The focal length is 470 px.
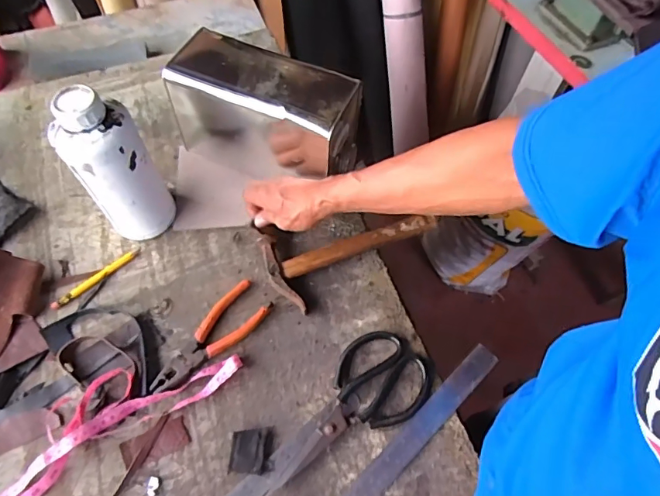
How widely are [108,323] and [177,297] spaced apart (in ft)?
0.289

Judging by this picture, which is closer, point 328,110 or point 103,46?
point 328,110

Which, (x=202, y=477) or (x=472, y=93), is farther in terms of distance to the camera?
(x=472, y=93)

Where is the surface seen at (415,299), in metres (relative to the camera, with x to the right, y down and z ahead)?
(0.276, 0.166, 1.513)

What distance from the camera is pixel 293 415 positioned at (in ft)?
1.751

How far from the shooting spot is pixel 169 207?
0.662 metres

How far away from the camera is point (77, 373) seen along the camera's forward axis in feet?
1.857

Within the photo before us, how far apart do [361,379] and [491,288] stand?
1.072m

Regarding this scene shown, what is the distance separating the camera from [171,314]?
1.964 feet

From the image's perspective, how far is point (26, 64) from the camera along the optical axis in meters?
0.848

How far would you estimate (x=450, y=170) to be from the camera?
44.0 cm

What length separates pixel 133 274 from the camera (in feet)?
2.062

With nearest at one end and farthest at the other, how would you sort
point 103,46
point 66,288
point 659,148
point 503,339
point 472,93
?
point 659,148 → point 66,288 → point 103,46 → point 503,339 → point 472,93

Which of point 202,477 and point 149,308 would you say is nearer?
point 202,477

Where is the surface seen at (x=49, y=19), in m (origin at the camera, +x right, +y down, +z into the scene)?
(-0.889, -0.723, 1.488)

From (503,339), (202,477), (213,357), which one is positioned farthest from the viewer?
(503,339)

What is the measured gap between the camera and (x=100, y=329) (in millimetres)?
587

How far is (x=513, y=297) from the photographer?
1.507 meters

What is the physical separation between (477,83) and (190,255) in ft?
5.134

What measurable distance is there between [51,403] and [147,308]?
5.78 inches

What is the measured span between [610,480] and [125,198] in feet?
1.775

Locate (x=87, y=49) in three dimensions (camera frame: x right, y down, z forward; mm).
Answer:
(-466, -383, 905)
